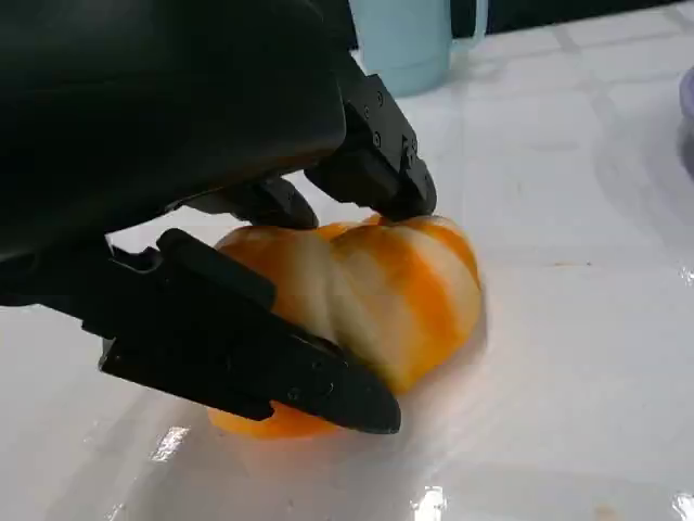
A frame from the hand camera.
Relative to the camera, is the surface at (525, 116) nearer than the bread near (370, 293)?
No

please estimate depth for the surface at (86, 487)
0.137 m

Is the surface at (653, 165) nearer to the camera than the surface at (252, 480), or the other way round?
The surface at (252, 480)

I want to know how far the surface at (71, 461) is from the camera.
0.147 m

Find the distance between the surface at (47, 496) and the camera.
0.138 m

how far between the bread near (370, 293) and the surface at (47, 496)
0.126 m

